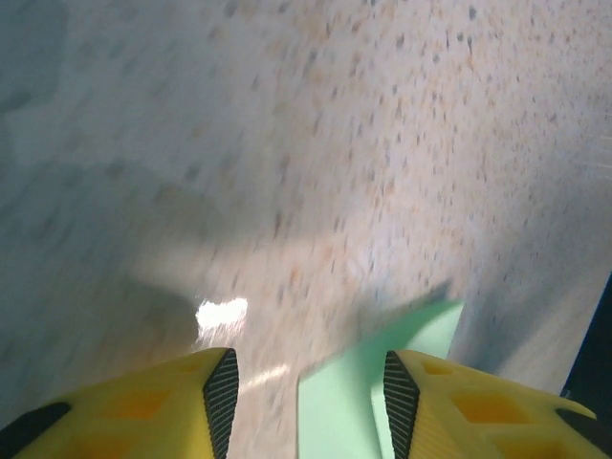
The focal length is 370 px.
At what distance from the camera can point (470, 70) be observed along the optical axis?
136 mm

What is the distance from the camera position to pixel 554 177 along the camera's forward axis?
0.763ft

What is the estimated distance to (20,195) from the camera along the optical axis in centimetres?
6.3

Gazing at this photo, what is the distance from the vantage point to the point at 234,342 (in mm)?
106

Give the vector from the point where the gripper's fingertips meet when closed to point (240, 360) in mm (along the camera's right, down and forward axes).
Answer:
(-20, 4, 16)

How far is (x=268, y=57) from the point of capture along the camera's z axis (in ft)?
0.275

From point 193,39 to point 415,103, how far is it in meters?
0.076

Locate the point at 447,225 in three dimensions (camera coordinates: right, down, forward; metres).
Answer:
(0.062, -0.002, 0.163)

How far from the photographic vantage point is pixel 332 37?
0.093 meters

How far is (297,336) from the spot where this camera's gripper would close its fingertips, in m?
0.030

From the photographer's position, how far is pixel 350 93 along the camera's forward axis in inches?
4.05

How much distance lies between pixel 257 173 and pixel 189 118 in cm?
2.2

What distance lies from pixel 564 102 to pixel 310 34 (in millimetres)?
185

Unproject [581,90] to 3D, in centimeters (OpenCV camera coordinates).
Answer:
(16.1, -8.1, 21.4)

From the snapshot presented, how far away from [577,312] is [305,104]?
0.490 metres

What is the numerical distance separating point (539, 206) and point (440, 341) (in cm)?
11.8

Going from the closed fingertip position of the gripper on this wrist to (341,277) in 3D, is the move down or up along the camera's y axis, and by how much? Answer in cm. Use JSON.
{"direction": "up", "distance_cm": 1.8}

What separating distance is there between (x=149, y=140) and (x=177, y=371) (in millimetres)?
47

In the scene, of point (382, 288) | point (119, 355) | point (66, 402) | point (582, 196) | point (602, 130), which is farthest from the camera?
point (582, 196)

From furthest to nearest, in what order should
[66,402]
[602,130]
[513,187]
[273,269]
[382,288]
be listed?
[602,130] → [513,187] → [382,288] → [273,269] → [66,402]

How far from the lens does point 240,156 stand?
0.088 m

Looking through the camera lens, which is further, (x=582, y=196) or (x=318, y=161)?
(x=582, y=196)

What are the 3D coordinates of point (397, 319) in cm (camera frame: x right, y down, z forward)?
(4.0, 3.9, 16.2)

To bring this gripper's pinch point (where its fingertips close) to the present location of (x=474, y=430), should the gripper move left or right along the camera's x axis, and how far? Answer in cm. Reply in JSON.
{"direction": "right", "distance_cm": 2.4}

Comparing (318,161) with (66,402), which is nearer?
(66,402)

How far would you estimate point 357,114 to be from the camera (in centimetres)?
10.7
